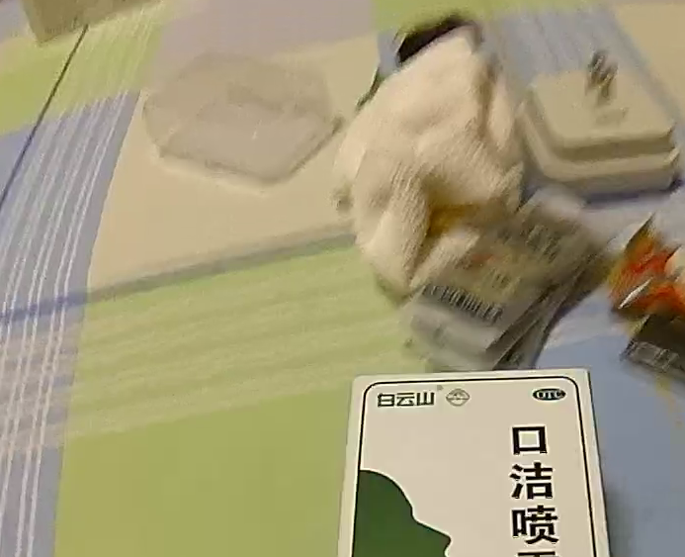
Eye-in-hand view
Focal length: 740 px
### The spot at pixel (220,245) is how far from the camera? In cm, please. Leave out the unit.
32.8

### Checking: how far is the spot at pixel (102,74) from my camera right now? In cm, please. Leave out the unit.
47.3

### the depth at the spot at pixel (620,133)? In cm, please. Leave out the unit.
29.3

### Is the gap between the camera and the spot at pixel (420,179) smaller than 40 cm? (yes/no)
Yes

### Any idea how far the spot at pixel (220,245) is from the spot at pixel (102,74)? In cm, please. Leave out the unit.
22.2

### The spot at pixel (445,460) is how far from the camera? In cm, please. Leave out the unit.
14.5

